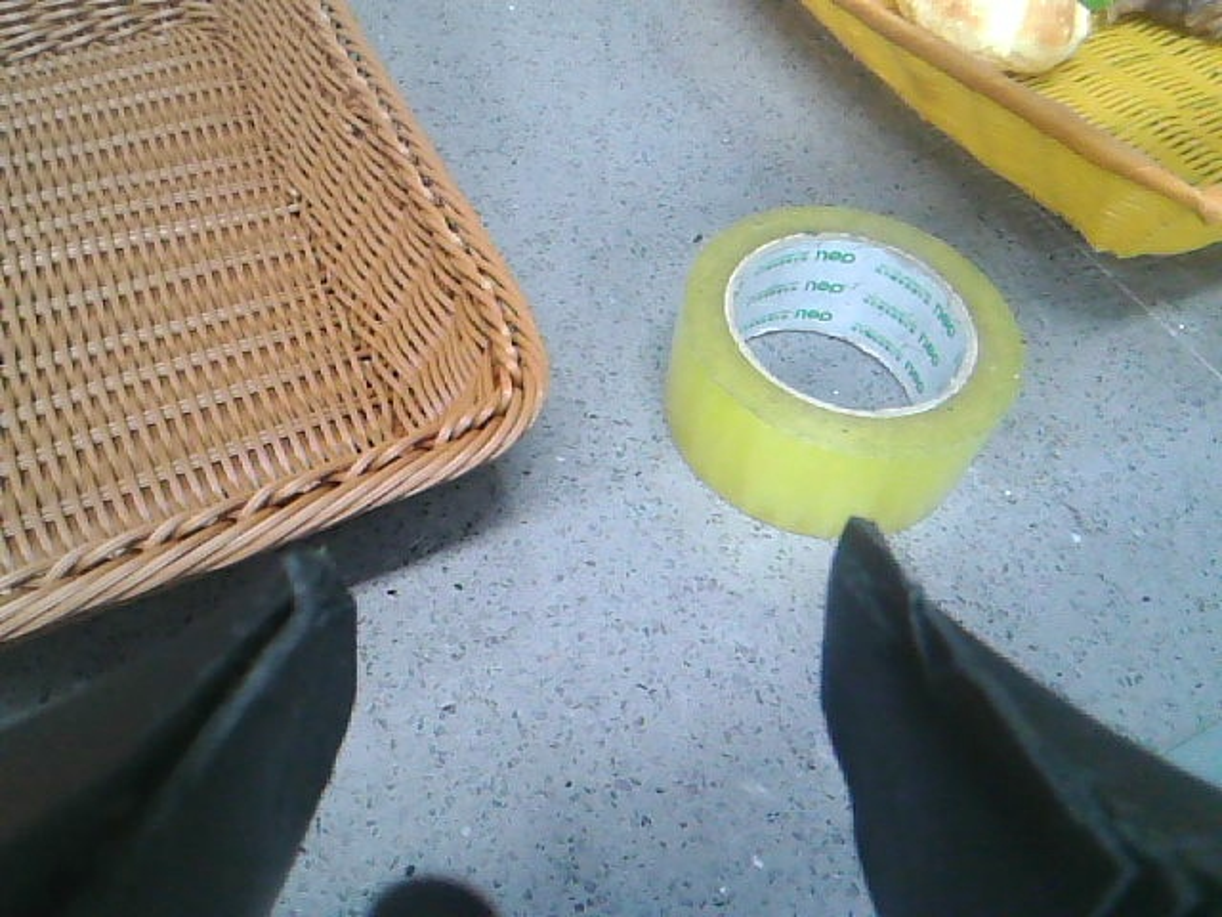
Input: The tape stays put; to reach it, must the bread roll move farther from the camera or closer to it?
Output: closer
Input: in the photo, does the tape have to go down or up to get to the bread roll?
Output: up
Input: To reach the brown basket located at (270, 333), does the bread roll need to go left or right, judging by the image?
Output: left
